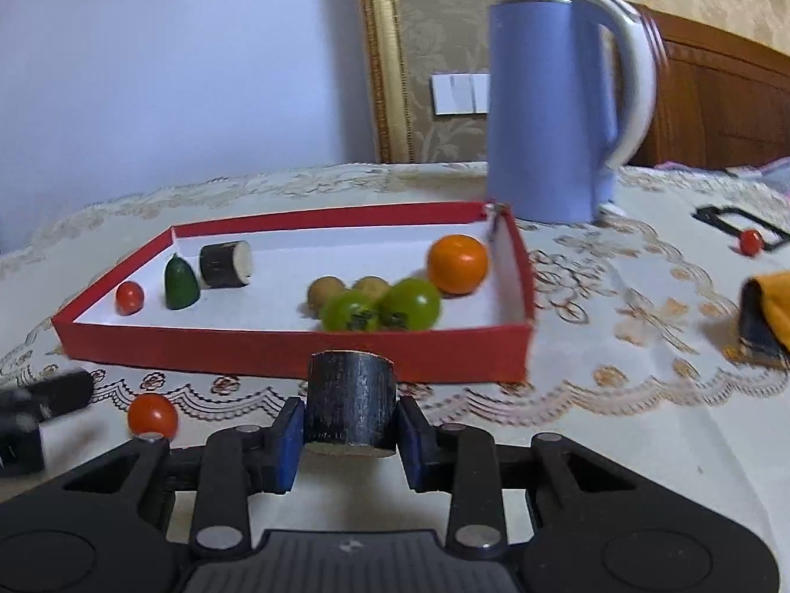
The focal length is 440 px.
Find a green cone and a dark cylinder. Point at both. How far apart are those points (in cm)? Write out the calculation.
Green cone: pixel (181, 282), depth ≈ 32.1 cm
Dark cylinder: pixel (226, 264), depth ≈ 33.0 cm
Gap in the image plane ≈ 3.7 cm
Depth gap = 33.0 − 32.1 = 0.9 cm
Distance = √(gap in the image plane² + depth gap²) = √(3.7² + 0.9²) = 3.8 cm
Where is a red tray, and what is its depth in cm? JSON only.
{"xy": [296, 352], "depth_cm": 22.7}
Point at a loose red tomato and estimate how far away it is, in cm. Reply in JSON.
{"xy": [153, 415], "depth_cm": 19.6}
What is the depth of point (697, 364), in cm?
19.3
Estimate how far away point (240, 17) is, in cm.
85.7
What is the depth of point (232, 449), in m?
0.084
